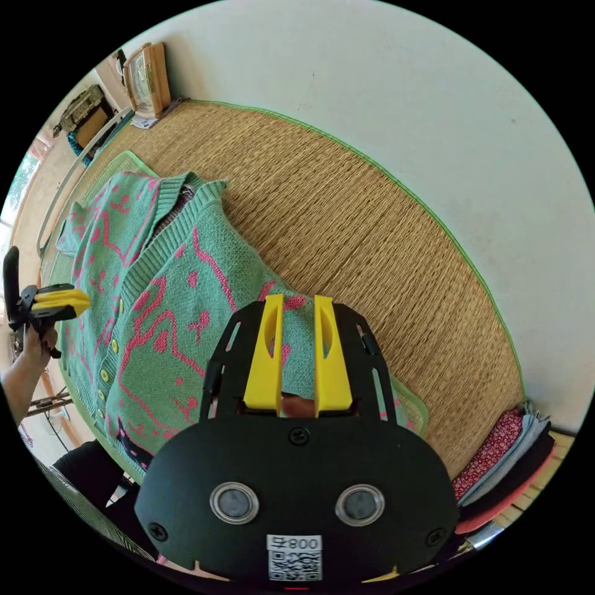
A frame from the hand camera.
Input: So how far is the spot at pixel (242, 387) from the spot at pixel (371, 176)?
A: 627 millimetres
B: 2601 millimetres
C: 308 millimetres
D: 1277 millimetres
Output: C
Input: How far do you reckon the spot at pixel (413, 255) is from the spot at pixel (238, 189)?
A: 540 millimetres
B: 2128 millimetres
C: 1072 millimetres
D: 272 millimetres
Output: D
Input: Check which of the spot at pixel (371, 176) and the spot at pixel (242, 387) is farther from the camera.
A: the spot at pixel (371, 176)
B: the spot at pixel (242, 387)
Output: A
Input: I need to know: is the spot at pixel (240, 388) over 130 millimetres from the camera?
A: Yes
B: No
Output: B
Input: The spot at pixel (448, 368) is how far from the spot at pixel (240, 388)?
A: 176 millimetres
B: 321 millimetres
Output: B
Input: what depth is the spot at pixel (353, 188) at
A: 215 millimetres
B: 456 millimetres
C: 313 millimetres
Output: A
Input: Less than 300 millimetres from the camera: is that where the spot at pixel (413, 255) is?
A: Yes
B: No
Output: A
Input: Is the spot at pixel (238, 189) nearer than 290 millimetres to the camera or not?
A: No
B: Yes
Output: B
